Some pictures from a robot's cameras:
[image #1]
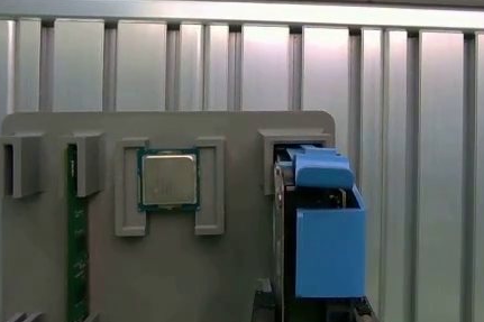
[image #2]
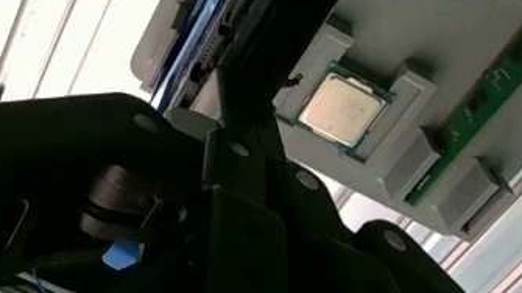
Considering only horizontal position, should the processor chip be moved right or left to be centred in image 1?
right
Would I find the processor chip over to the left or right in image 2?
right
